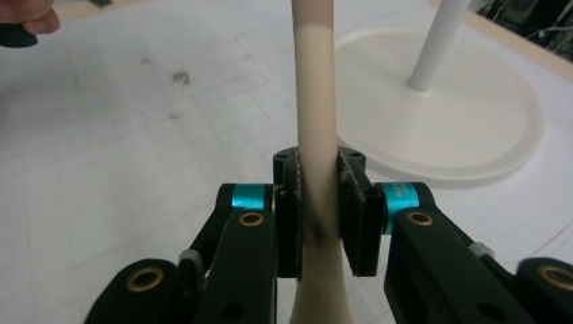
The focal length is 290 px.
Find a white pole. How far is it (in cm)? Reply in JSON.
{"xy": [447, 14], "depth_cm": 21.1}
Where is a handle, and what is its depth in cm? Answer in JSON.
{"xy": [16, 38], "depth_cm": 20.8}
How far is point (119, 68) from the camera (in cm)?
30.5
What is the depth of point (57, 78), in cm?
29.5
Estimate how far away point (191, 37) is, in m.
0.340
